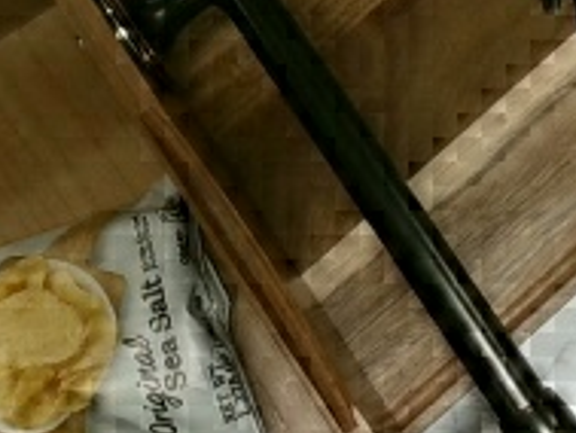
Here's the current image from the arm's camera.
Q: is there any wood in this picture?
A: yes, there are several wooden surfaces in view.
Q: From the camera, how far is the spot at column 409, row 50?
A: 17.4 in.
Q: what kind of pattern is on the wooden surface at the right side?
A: it has a streaky wood grain pattern.
Q: Distance from camera: which is greater, the long black bar handle near column 382, row 202 or the spot at column 528, row 144?
A: The spot at column 528, row 144.
Q: From the spot at column 528, row 144, how far is the long black bar handle near column 382, row 202?
A: 4.0 in.
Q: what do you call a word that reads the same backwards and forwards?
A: a palindrome
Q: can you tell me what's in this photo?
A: a bag of original sea salt chips lies beside a wooden edge, with a long black bar crossing over wooden surfaces.
